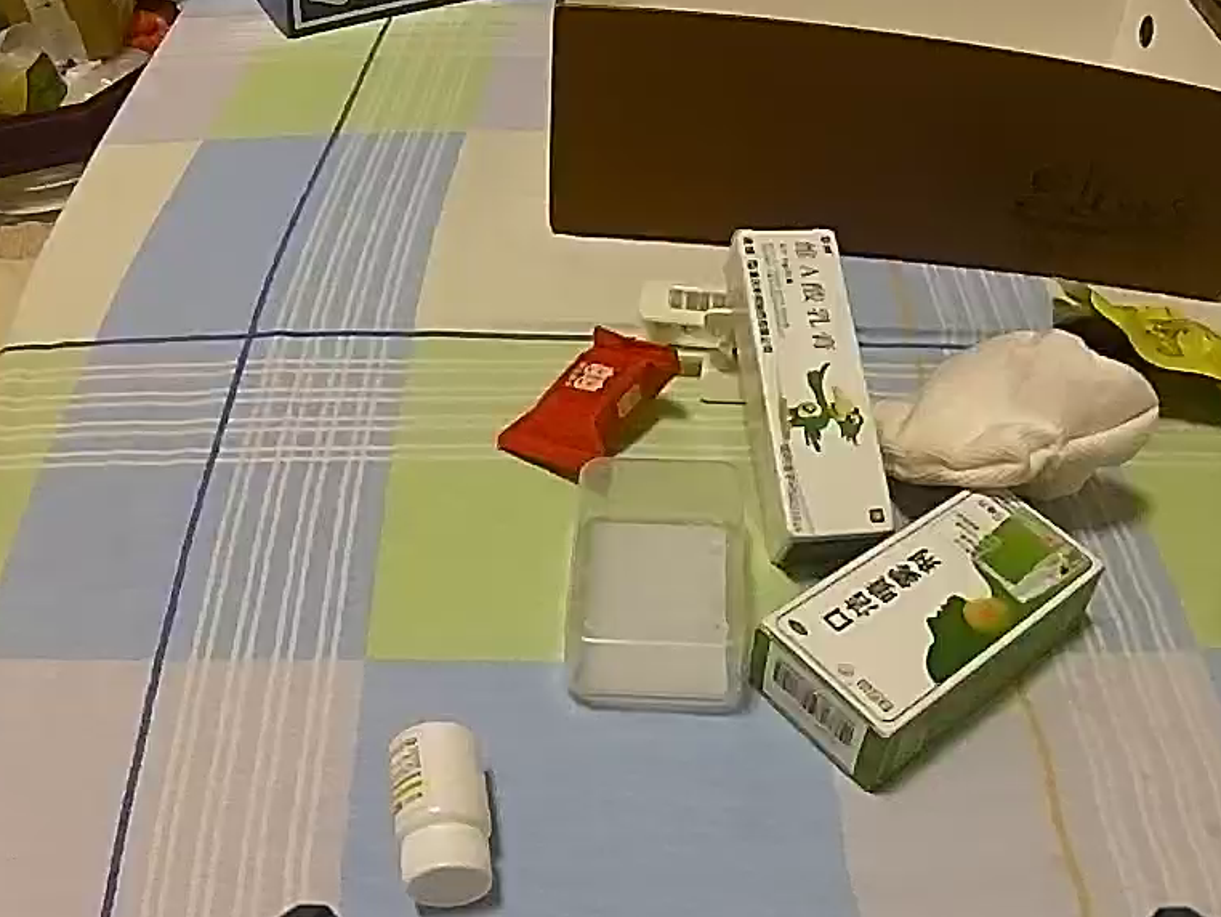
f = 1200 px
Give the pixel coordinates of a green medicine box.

925,640

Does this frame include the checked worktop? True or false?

True.

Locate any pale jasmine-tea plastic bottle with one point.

This photo doesn't show any pale jasmine-tea plastic bottle.

